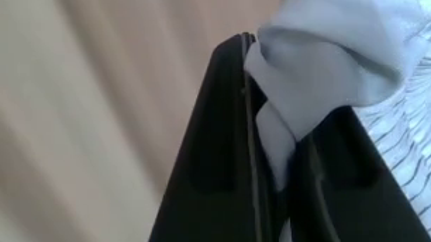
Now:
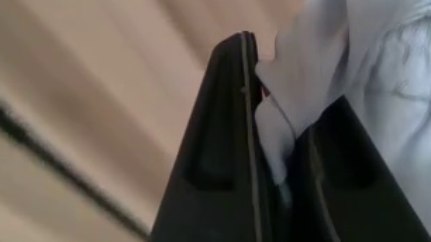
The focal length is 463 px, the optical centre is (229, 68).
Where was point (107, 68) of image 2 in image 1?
[29, 122]
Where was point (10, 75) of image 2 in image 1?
out of view
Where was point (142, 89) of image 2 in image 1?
[63, 147]
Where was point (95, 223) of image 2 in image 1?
out of view
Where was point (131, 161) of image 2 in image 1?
[38, 220]
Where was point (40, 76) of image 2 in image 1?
out of view
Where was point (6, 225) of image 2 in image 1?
out of view
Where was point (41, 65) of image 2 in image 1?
out of view
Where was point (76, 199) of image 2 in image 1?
out of view
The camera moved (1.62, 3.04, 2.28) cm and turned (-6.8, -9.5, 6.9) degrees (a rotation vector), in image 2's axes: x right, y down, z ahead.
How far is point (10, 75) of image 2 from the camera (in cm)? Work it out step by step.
Same point in image 1: out of view, so can't triangulate
Depth ≈ 72.5 cm
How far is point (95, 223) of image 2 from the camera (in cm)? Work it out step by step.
Same point in image 1: out of view, so can't triangulate
Depth ≈ 100.3 cm
